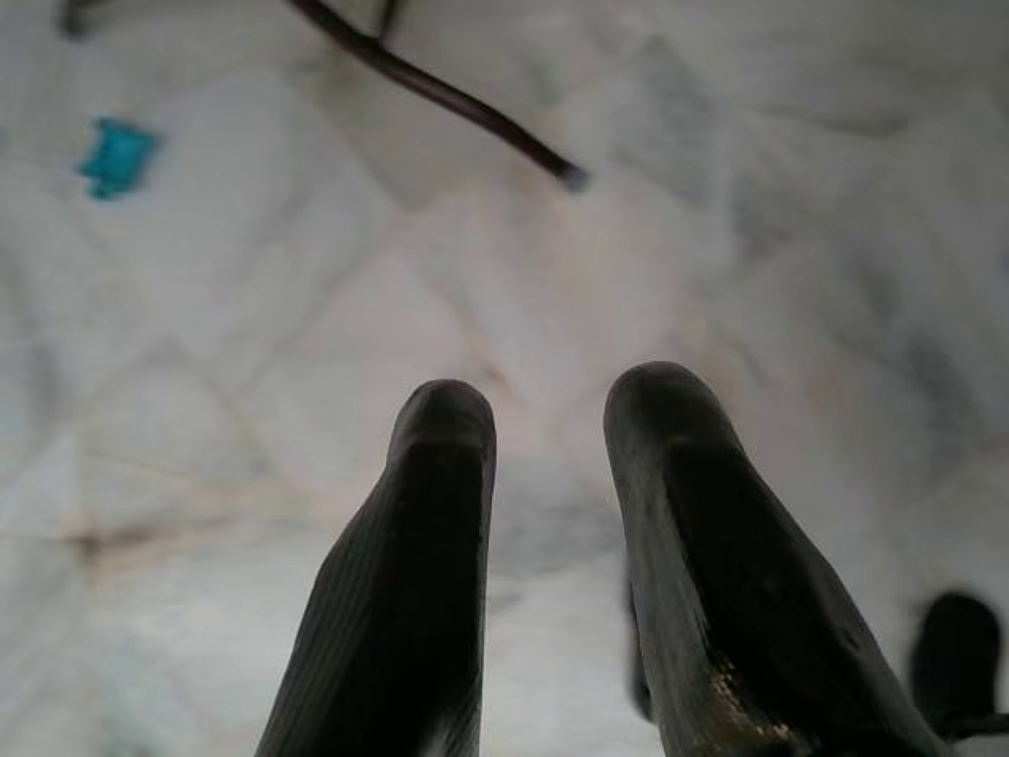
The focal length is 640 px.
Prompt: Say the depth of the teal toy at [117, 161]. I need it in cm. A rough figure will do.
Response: 76 cm

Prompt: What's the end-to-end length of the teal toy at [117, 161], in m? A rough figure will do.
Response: 0.10 m

